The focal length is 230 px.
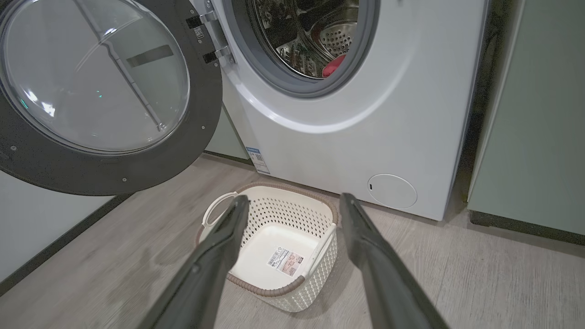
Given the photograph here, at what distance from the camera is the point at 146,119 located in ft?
1.474

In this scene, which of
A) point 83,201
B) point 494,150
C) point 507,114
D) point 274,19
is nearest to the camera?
point 507,114

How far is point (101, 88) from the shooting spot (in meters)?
0.381

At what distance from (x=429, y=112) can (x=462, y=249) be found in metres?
0.323

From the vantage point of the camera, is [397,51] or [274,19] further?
[274,19]

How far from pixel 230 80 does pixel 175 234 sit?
1.793 feet

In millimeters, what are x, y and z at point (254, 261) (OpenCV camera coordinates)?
(-99, 247, 574)

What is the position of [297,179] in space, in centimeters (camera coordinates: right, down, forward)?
(1.5, 4.8, 74.7)

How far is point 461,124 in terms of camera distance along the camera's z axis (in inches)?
13.88

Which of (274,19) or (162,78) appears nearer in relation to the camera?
(162,78)

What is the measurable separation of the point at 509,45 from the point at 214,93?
55.5 cm

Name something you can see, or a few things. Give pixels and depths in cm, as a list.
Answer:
- washing machine (365, 114): 44.3 cm
- small round white panel (392, 191): 53.4 cm

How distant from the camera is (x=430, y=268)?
0.462 meters

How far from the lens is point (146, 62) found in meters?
0.416

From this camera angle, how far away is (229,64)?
0.578 m

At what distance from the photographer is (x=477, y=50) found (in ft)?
0.924

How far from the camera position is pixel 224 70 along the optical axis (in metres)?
0.588

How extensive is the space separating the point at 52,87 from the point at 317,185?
622mm
